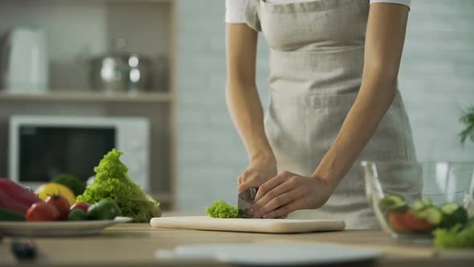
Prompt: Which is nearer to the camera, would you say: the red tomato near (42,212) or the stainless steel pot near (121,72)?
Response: the red tomato

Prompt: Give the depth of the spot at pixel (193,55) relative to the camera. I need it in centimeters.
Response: 475.5 cm

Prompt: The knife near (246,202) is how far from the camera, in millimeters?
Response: 2237 mm

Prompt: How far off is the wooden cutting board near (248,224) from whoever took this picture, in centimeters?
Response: 203.6 cm

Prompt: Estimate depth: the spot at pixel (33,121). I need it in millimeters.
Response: 4530 mm

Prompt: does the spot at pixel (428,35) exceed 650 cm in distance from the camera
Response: no

